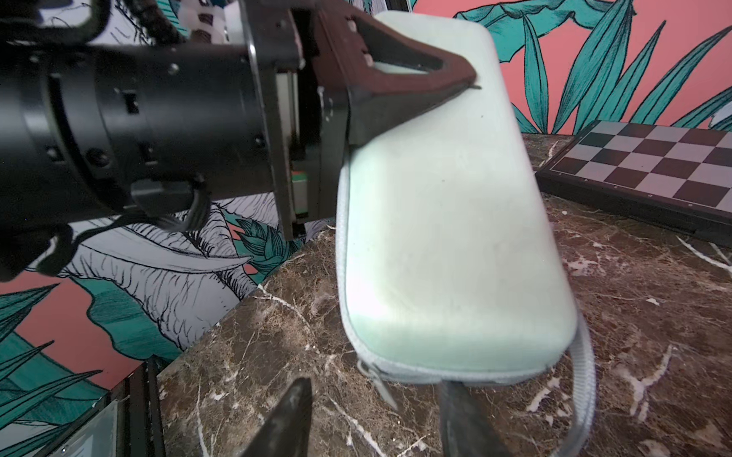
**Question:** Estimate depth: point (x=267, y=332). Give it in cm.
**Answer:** 41.5cm.

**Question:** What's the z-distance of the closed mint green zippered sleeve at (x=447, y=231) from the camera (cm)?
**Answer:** 9.6cm.

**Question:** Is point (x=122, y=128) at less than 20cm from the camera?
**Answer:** Yes.

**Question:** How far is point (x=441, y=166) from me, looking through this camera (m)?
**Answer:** 0.109m.

